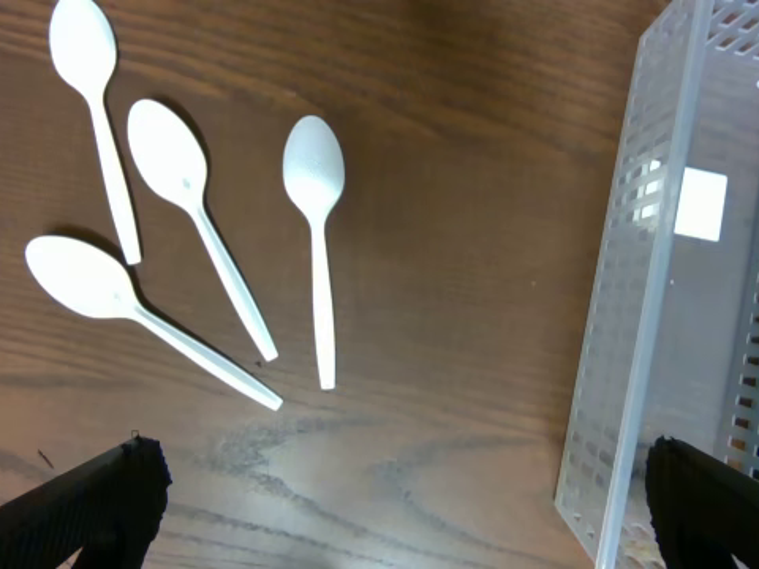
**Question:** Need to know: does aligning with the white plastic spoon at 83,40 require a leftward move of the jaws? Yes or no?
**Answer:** yes

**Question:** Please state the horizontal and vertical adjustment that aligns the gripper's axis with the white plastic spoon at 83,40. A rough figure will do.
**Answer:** 8 inches left, 3 inches up

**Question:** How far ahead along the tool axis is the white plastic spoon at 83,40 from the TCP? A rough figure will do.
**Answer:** about 11 inches

